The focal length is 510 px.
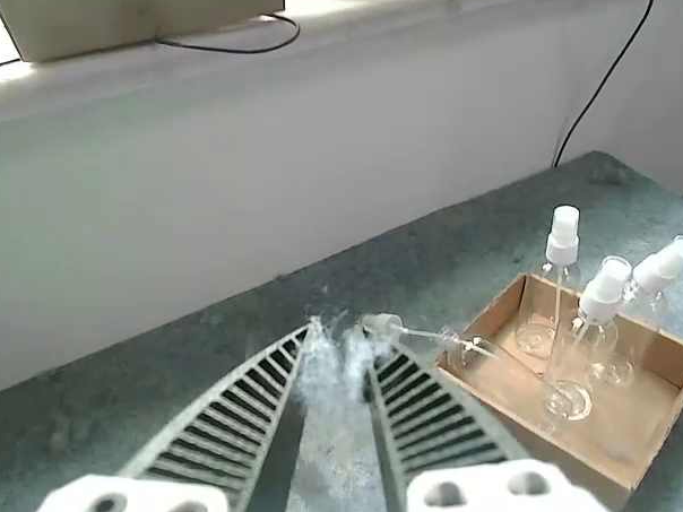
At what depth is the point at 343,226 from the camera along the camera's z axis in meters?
0.58

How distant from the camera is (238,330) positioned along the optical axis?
51.2 cm

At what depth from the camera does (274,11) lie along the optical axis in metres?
0.40

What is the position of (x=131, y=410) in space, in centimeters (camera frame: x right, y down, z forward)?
(-18.2, 13.4, 44.1)

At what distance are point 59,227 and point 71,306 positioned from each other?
0.266 ft

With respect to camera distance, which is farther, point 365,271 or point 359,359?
point 365,271

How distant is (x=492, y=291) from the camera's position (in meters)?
0.55

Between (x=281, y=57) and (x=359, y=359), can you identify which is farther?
(x=281, y=57)

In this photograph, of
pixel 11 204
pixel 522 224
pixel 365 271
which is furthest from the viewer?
pixel 522 224

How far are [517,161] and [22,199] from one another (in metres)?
0.58

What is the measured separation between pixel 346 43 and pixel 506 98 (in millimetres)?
245

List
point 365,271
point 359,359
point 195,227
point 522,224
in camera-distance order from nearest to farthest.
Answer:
point 359,359 < point 195,227 < point 365,271 < point 522,224

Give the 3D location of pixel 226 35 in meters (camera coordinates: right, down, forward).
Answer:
(-0.088, -0.169, 0.392)

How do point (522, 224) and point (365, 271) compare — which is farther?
point (522, 224)

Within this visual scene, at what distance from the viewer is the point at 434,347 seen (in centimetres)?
49.0

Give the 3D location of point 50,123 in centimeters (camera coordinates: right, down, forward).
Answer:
(-21.3, -9.7, 37.3)

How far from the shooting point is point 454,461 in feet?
0.28

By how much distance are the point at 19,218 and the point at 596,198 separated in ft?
2.16

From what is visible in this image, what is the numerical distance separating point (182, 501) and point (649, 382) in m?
0.48

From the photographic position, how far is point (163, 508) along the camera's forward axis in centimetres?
7.3

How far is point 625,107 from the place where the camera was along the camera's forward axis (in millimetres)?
773

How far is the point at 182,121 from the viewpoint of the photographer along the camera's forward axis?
0.42 metres

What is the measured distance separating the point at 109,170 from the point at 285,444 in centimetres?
36.9
